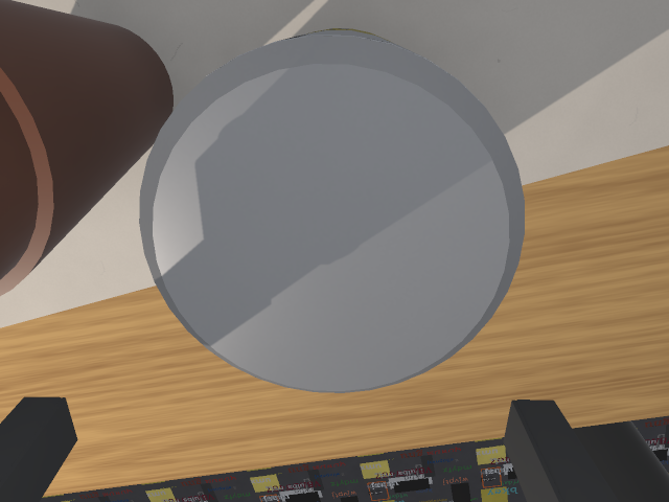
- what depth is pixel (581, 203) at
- Roughly 20.1 centimeters
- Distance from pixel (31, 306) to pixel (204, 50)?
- Roughly 14.6 centimeters
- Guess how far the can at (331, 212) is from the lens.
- Roughly 8.8 centimeters
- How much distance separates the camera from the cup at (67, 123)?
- Roughly 10.2 centimeters
